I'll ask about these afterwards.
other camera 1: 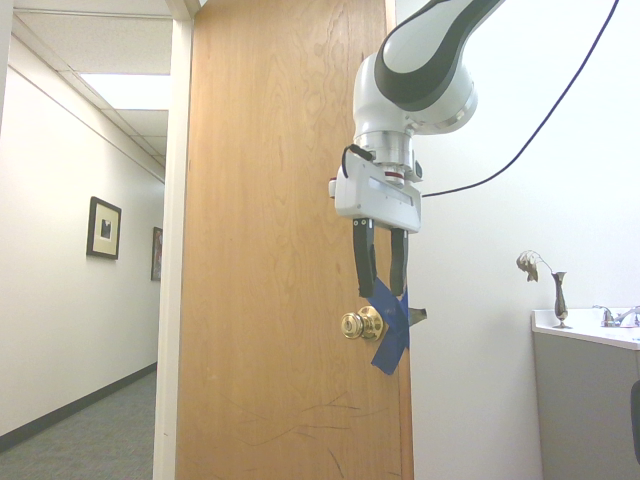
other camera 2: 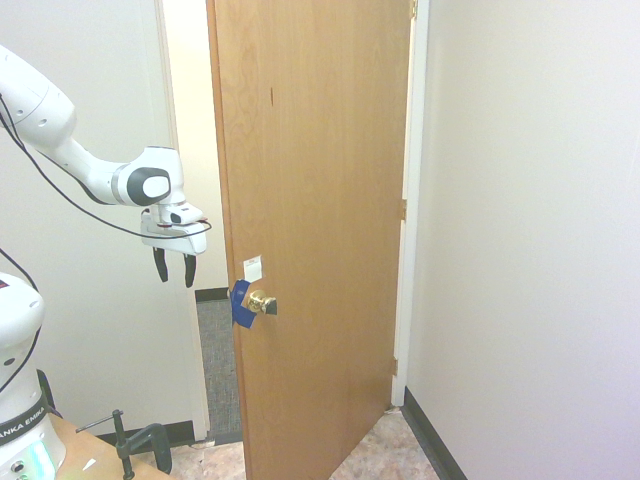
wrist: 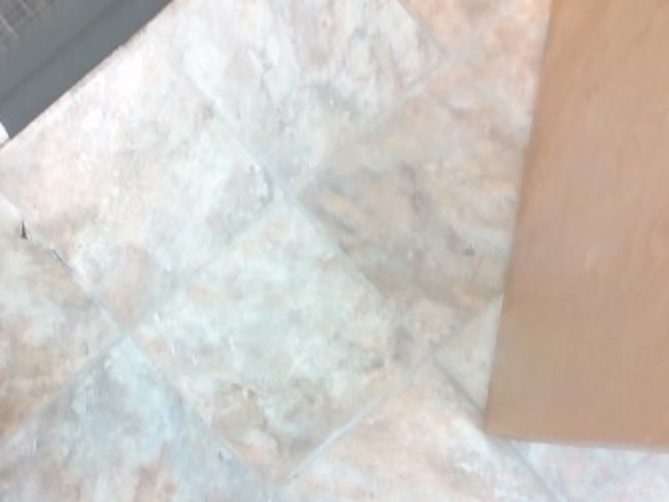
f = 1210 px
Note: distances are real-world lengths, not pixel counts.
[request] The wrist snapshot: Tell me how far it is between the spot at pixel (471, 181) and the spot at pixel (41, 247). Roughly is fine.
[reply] 38 centimeters.
